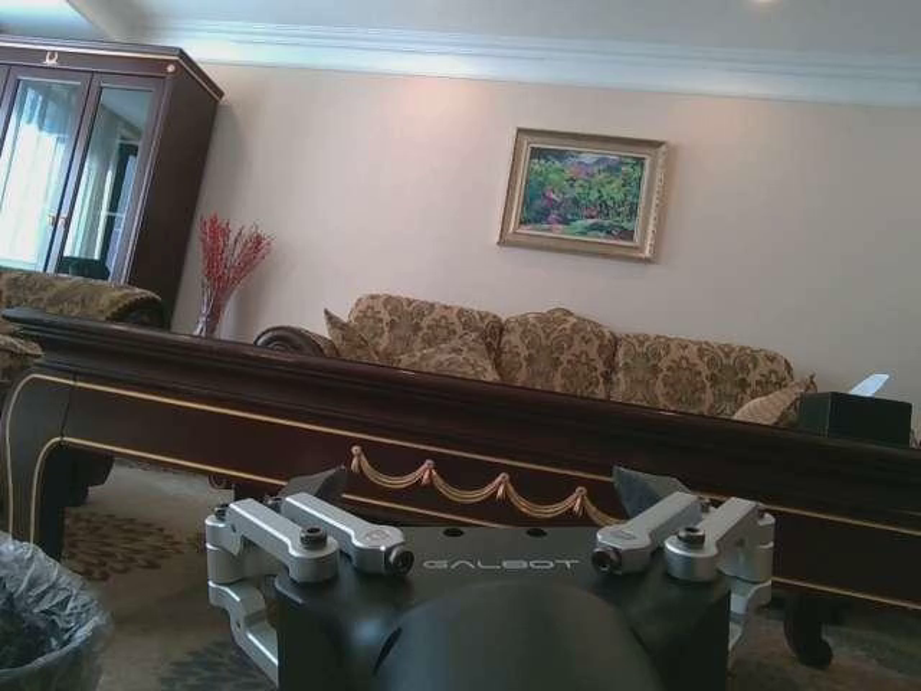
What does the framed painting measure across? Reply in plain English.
Maybe 79.8 cm.
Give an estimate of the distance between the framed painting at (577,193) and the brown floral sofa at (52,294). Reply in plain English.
That's roughly 235.7 cm.
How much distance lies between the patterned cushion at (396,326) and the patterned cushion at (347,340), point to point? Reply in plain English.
Straight line: 46.4 cm.
